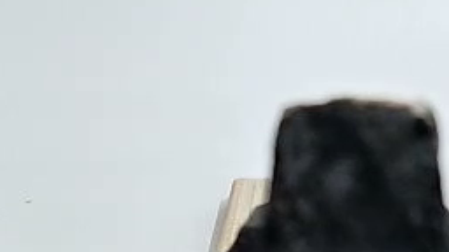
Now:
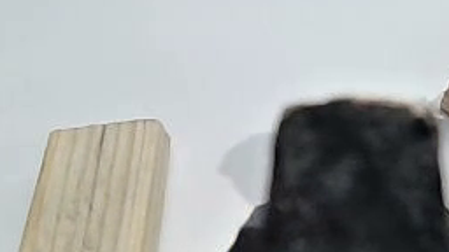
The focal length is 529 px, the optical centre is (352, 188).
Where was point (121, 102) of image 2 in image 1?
[225, 163]
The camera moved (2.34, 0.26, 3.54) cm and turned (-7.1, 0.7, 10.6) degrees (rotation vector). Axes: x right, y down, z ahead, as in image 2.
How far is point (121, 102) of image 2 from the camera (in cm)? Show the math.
Match in image 1: (225, 163)
Lens distortion: small
With the camera's turn undone = (225, 163) rotated by (7.1, -0.7, -10.6) degrees = (208, 122)
Shift in x = 208 - 121 = 87 px
Pixels from centre = 208 - 352 = -144 px
Depth = (focal length * move right - pixels from centre * move ahead) / shift = (529 * 2.34 - (-144) * 3.54) / 87 = (1237.86 - (-509.76)) / 87 = 1747.62 / 87 = 20.1 cm
